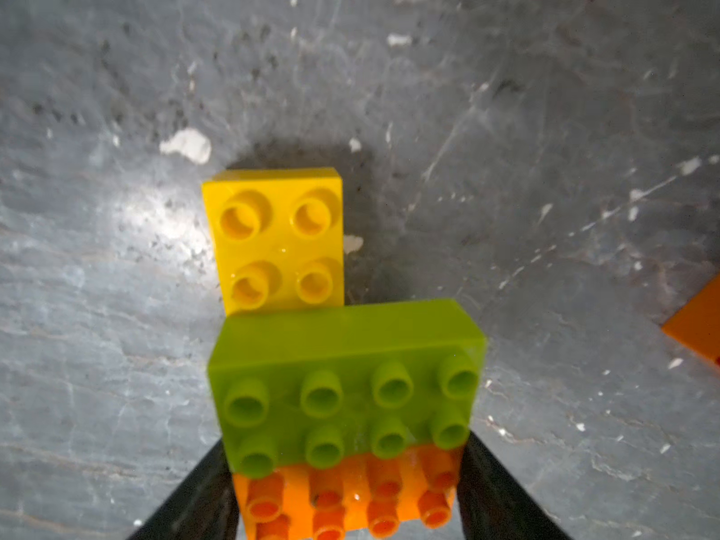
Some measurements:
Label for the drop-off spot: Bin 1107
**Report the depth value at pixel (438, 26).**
about 7.7 cm

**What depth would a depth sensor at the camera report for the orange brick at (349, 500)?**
about 8.9 cm

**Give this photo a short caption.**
Colourful toy bricks at a gripper

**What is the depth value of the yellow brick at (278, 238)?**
about 7.4 cm

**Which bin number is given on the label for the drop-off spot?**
Bin 1107

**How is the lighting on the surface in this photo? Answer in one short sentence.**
There is a bright, glossy reflection on the left side of the grey surface.

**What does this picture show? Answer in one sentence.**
Dark gripper fingers at the bottom edge are around green and orange toy bricks, with a yellow brick just beyond them and part of an orange object at the right edge, all over a worn grey surface.

